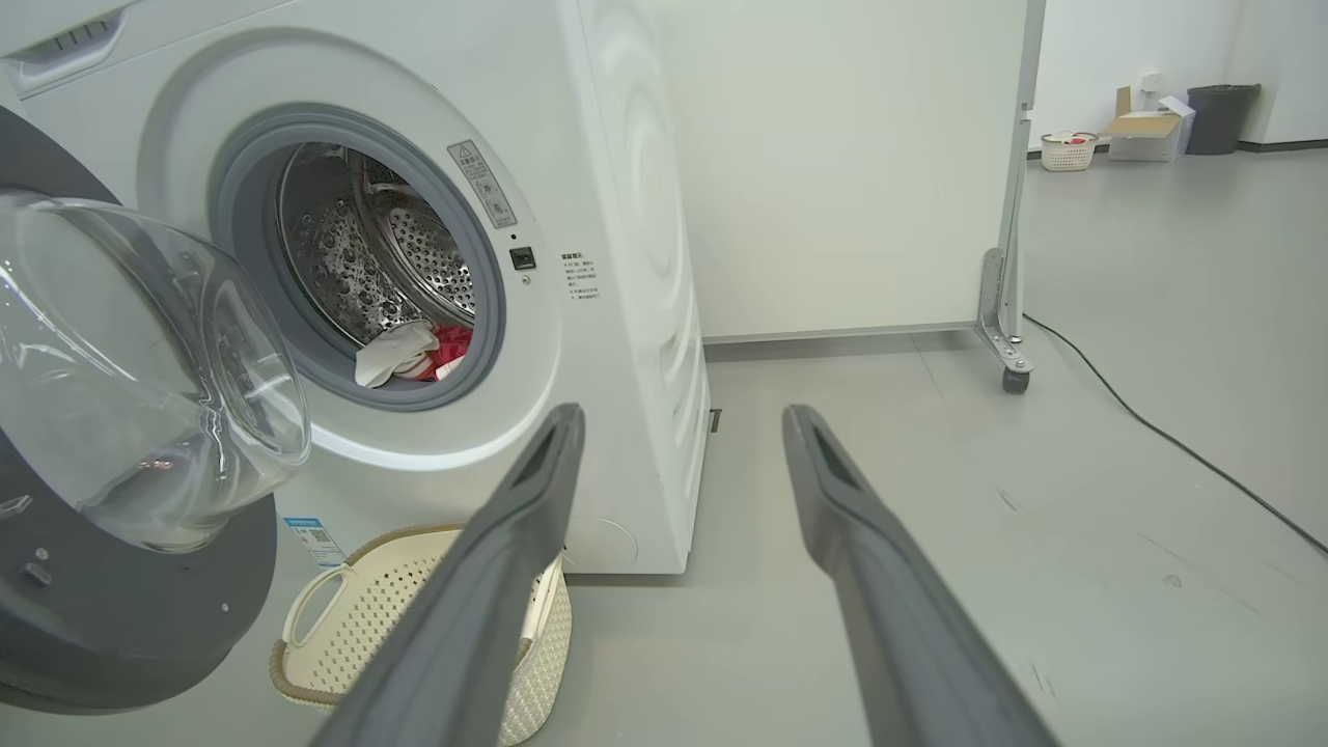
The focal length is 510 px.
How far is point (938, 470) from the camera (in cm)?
77.9
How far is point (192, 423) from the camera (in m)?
0.356
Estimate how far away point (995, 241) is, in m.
0.918
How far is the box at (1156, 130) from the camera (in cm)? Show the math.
True span ≈ 30.4 cm
Edge pixels: (1113, 121), (1188, 138)
Span in the image = √((1188 − 1113)² + (138 − 121)²) = 77 px
Depth = focal length × true span ÷ span in the image = 510 × 30.4 ÷ 77 = 201.4 cm
